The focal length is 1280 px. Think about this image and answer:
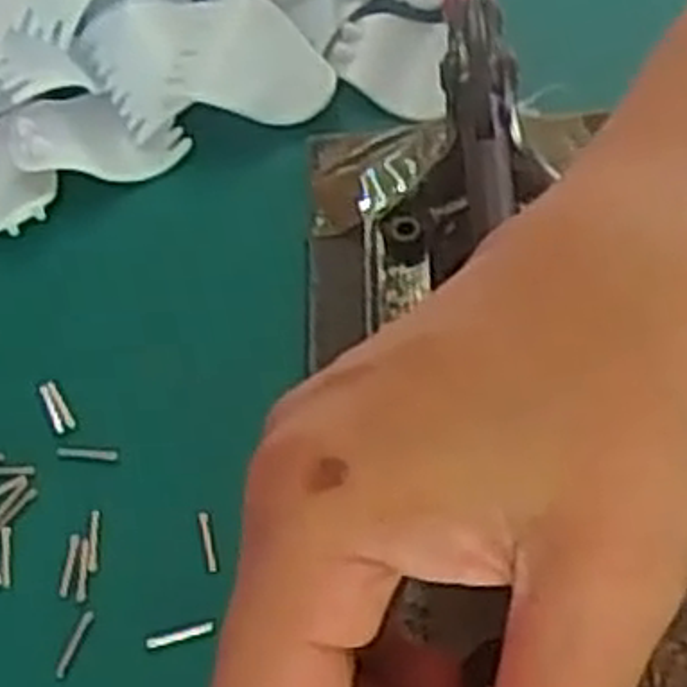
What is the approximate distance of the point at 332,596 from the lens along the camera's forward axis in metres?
0.193

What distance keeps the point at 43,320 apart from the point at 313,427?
0.566ft

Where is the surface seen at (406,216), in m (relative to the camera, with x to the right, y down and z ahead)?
(0.016, -0.032, 0.319)

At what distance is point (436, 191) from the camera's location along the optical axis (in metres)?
0.323

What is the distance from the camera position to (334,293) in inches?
13.46

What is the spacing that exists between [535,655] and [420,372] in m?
0.047

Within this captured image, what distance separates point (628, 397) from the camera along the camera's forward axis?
7.40 inches

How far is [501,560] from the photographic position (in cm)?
20.0

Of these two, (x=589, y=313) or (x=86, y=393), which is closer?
(x=589, y=313)

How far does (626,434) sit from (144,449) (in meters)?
0.172

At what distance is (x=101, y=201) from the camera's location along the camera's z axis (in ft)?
1.216

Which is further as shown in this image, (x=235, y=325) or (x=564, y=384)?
(x=235, y=325)

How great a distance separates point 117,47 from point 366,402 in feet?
0.723

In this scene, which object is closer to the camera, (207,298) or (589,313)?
(589,313)

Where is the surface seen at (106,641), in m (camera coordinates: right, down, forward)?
(-0.055, 0.070, 0.305)

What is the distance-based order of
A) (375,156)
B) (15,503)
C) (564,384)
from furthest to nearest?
(375,156), (15,503), (564,384)

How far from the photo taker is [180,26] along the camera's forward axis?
0.379 meters

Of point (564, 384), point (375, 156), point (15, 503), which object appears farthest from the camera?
point (375, 156)

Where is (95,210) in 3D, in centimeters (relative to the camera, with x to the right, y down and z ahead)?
(-7.0, -3.8, 37.0)

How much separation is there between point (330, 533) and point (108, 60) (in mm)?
234

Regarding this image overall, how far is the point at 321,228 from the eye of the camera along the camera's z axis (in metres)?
0.351

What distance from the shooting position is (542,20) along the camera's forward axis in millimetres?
404

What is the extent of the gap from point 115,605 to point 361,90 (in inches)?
6.54
